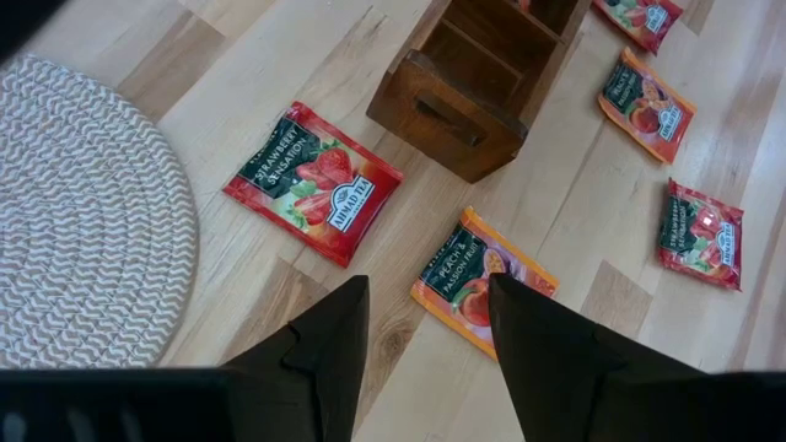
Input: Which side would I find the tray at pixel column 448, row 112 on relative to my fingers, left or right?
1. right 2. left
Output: 1.
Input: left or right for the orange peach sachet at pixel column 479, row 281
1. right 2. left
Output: 1.
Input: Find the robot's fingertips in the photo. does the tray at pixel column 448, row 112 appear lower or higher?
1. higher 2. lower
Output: 1.
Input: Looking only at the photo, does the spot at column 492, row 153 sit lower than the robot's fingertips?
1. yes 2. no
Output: 2.
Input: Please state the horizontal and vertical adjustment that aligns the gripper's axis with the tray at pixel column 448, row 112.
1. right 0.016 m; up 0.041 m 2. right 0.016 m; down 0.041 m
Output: 1.
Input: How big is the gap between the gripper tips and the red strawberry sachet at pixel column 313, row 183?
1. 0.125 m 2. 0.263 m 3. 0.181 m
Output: 1.
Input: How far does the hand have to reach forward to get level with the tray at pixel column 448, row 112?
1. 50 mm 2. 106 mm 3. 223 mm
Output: 2.
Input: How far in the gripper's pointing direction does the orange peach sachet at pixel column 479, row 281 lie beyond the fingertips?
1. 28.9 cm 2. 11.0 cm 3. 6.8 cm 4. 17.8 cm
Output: 2.
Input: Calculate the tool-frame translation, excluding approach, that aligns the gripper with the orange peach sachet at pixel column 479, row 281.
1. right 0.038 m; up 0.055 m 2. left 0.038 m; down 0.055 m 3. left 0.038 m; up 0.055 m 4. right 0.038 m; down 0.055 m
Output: 4.
